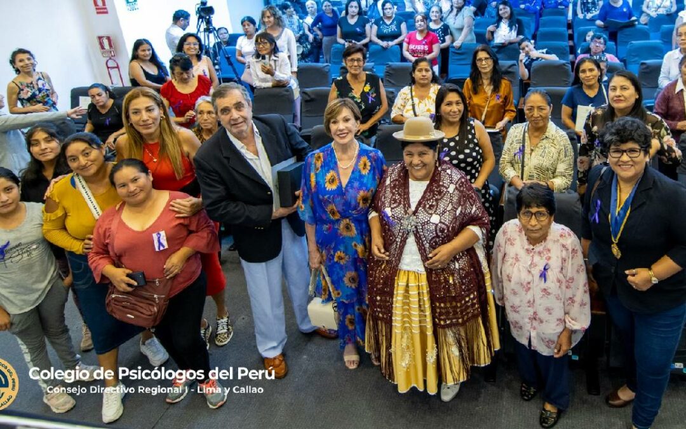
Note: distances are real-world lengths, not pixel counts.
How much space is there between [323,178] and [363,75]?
2.13 m

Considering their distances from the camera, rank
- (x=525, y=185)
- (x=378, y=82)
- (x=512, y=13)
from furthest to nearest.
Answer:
(x=512, y=13), (x=378, y=82), (x=525, y=185)

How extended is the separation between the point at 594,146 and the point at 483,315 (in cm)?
122

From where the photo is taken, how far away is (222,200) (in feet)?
7.68

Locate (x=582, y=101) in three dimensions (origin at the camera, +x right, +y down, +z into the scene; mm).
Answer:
(1736, -821, 3566)

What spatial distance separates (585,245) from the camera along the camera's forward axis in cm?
222

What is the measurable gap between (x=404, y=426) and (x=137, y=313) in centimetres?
136

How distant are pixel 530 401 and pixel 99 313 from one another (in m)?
2.18

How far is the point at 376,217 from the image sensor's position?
7.38ft

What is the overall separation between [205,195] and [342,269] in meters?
0.76

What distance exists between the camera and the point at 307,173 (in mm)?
2365

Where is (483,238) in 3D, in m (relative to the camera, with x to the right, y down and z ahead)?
(0.62, 0.11, 2.19)

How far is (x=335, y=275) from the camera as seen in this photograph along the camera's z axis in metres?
2.48

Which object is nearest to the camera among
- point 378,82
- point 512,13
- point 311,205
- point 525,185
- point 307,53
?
point 525,185

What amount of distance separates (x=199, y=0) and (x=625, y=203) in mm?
8264

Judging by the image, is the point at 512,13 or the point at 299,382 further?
the point at 512,13

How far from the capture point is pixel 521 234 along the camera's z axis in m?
2.08

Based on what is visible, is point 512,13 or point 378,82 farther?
point 512,13

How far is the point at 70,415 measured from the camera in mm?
2648

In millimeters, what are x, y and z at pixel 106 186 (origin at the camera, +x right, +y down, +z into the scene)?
(-1154, -136, 2396)

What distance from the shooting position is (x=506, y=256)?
212 centimetres

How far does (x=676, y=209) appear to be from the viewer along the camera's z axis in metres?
1.72

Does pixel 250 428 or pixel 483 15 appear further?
pixel 483 15
